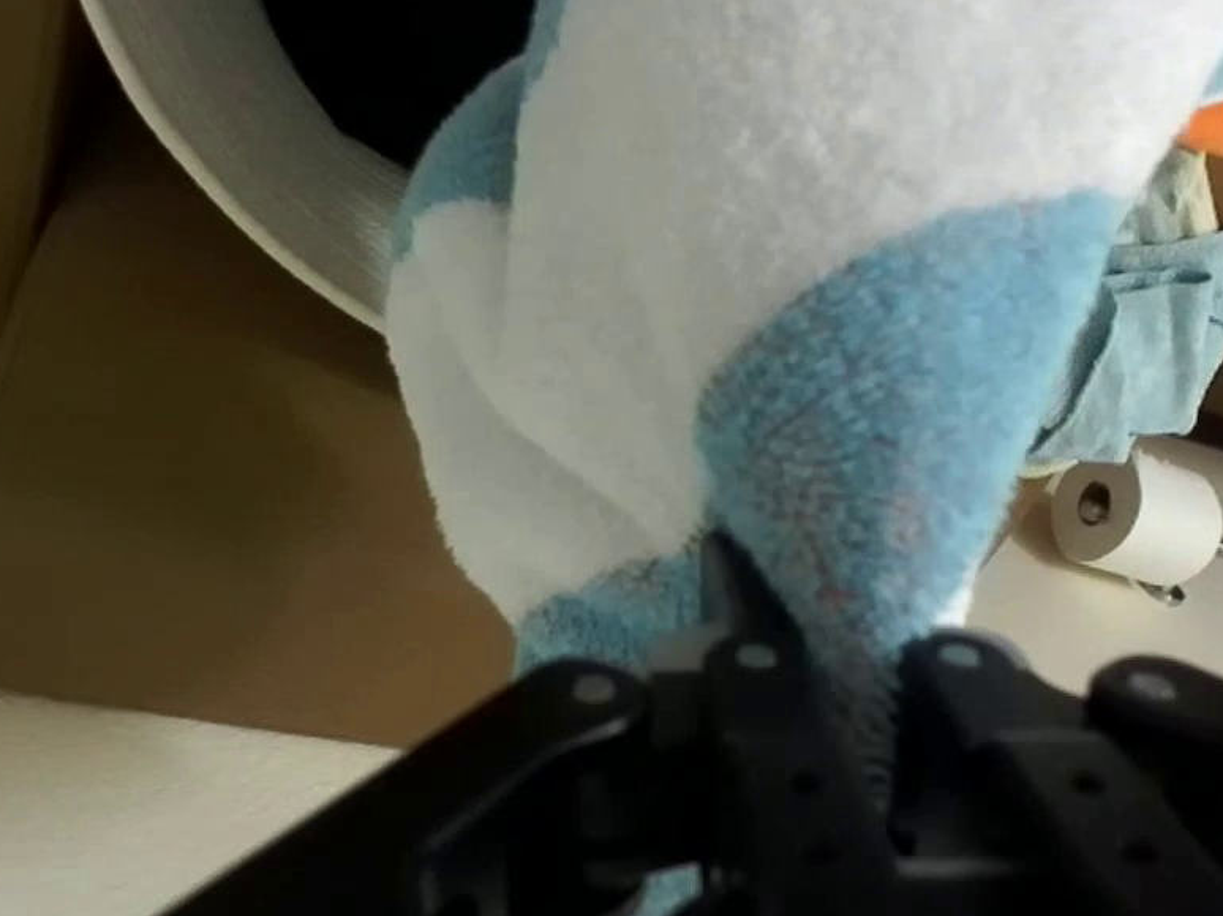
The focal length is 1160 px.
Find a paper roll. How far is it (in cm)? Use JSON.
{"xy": [1133, 507], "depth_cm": 108.1}
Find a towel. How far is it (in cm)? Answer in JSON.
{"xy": [768, 199], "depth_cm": 13.8}
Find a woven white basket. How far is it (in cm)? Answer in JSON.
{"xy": [299, 180], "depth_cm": 56.6}
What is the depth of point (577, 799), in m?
0.117
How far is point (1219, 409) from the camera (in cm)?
168.0
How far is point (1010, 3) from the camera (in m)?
0.132
